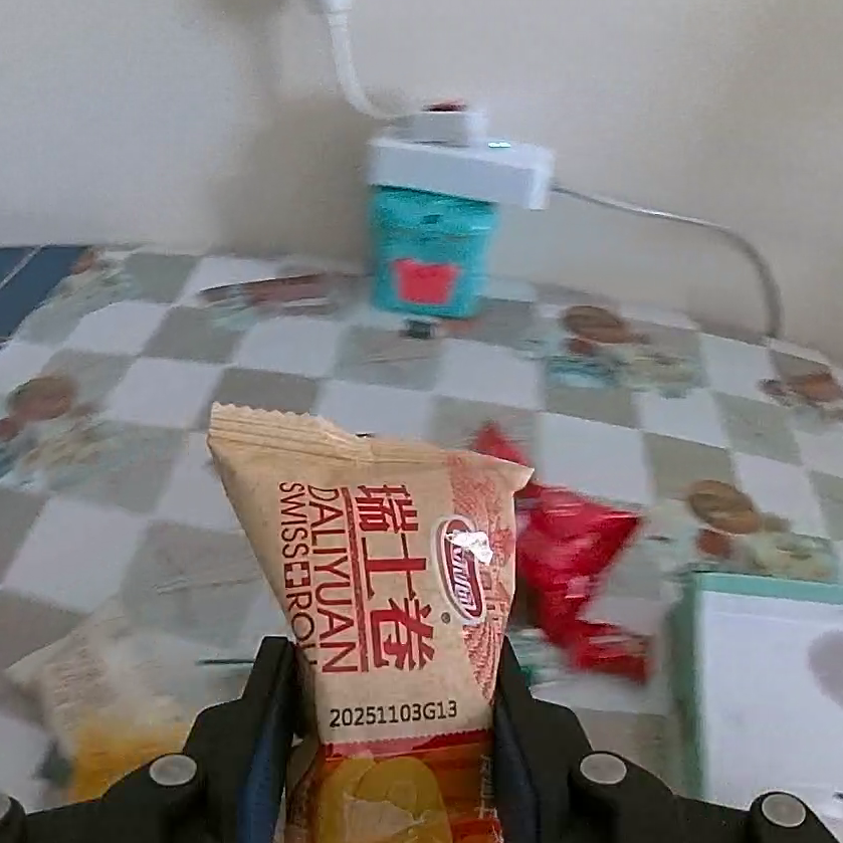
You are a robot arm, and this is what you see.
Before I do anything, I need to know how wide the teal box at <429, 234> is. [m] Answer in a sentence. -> The physical width of the teal box at <429, 234> comes out to 0.075 metres.
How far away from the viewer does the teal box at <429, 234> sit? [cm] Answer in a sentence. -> The teal box at <429, 234> sits 36.9 centimetres from the camera.
